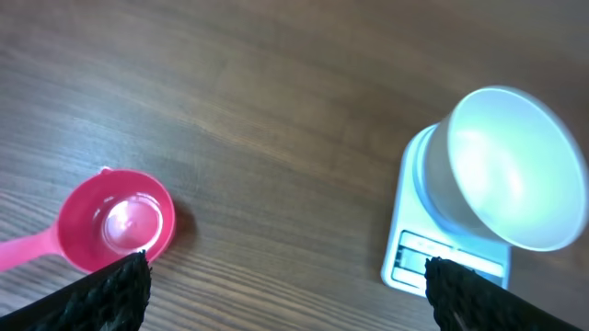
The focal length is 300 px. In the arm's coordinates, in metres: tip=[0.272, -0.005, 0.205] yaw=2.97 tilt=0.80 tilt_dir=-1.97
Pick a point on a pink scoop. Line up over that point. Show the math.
Pink scoop: at (116, 223)
Going straight down, the gripper lands at: (243, 265)
Error right in the picture ≈ -0.119 m
Error up in the picture ≈ 0.035 m
Picture right, in the arm's axes = (cos(yaw), sin(yaw)) = (cos(2.97), sin(2.97)) = (-0.985, 0.171)
Picture up, in the arm's axes = (-sin(yaw), cos(yaw)) = (-0.171, -0.985)
Move = error right × picture right + error up × picture up = -0.119 × (-0.985, 0.171) + 0.035 × (-0.171, -0.985) = (0.111, -0.055) m
New position = tip + move = (0.272, -0.005) + (0.111, -0.055) = (0.383, -0.060) m
Distance to move = √(0.111² + (-0.055)²) = 0.124 m
Already lined up (within 0.02 m)? 0.124 ≥ 0.02, so no
